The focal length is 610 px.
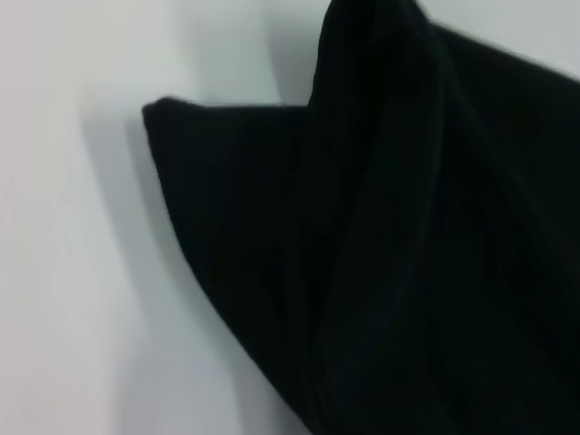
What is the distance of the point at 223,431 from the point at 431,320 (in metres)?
0.091

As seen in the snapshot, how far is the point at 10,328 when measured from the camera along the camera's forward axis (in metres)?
0.184

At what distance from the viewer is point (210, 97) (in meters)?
0.242

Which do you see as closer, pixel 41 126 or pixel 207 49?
pixel 41 126

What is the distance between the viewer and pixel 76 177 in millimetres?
209

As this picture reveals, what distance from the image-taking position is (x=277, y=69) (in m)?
0.258

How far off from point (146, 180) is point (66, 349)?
6.4cm

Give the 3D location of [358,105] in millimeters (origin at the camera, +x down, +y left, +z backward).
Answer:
(-44, -27, -238)

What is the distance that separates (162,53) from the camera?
0.240 meters

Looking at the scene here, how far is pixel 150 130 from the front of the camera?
0.729 ft

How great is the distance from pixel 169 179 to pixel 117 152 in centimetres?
2.1

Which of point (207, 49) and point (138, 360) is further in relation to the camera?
point (207, 49)

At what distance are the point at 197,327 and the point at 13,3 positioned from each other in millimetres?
135

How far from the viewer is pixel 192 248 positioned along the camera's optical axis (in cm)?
21.5

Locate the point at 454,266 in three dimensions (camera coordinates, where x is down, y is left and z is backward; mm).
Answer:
(20, -66, -247)

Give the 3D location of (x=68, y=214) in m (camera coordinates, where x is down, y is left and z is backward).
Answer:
(-0.001, 0.073, -0.203)

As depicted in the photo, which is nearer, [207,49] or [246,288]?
[246,288]

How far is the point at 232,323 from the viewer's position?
0.210 meters

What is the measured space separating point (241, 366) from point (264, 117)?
9.7 cm

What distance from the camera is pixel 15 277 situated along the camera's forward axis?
7.46 inches

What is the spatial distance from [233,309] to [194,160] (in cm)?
5.7
